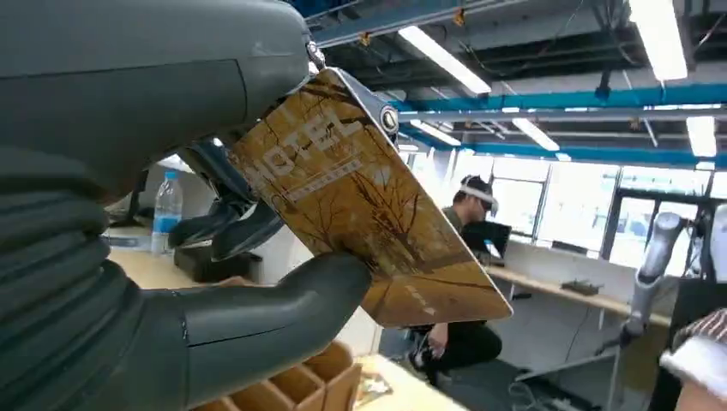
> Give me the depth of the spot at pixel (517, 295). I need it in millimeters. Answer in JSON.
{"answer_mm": 2519}
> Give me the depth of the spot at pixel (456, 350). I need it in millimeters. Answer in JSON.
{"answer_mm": 1779}
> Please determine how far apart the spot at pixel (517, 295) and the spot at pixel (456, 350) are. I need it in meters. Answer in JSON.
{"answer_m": 0.953}
